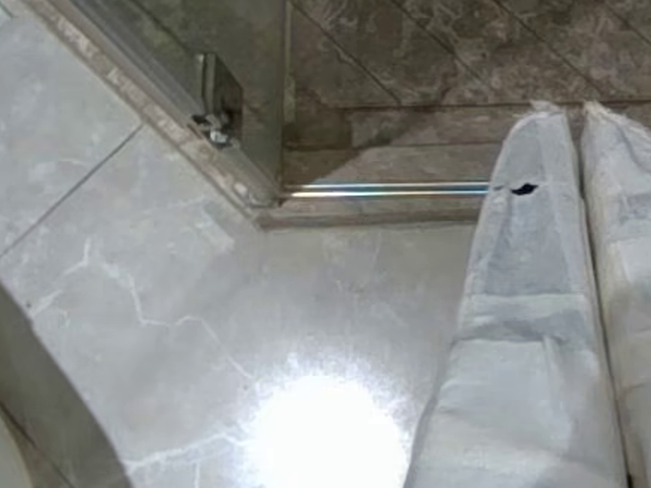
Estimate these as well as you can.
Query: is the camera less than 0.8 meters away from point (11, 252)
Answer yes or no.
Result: No.
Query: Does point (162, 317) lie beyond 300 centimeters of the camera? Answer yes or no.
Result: No.
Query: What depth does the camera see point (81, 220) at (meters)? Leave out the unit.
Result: 1.111
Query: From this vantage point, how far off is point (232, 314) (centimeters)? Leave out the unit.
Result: 106.3
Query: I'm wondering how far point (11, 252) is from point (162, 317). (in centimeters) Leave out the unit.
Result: 18.2
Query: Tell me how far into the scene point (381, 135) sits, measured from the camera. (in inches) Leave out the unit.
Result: 41.6
